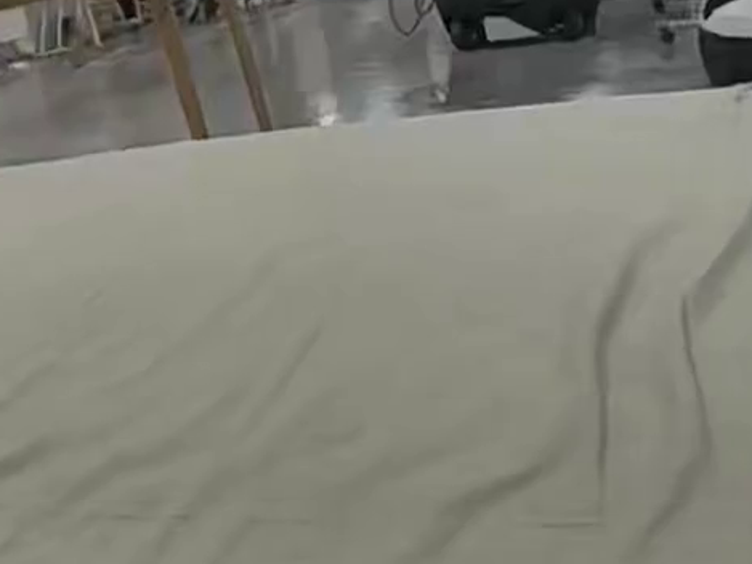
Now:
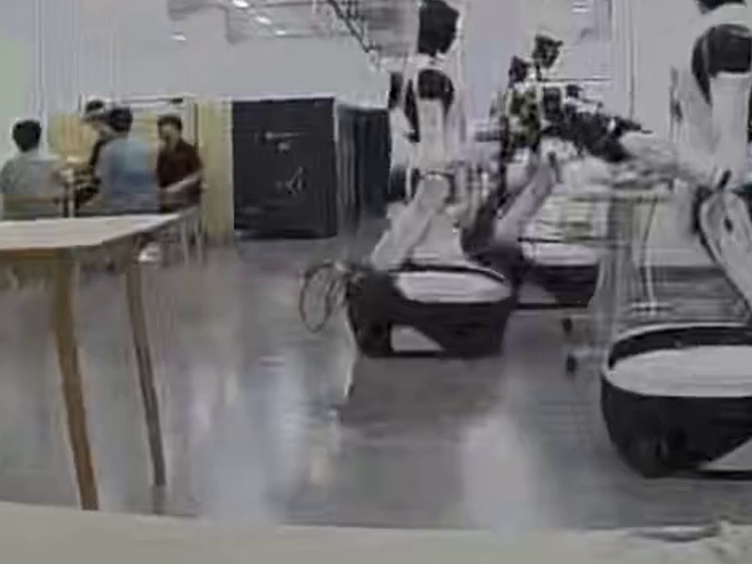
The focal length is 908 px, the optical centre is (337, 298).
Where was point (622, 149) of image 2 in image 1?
out of view
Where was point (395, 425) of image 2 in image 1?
[499, 102]
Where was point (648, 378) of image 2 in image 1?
[745, 22]
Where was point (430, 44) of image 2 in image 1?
out of view
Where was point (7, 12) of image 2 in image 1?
out of view
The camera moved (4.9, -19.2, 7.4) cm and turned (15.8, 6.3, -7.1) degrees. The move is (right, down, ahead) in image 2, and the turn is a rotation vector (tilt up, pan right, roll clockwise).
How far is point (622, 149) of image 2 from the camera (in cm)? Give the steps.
Match in image 1: out of view, so can't triangulate
Depth: about 225.2 cm
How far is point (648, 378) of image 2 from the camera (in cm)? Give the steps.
Match in image 1: (745, 22)
Lens distortion: too large to triangulate
Depth: about 241.6 cm
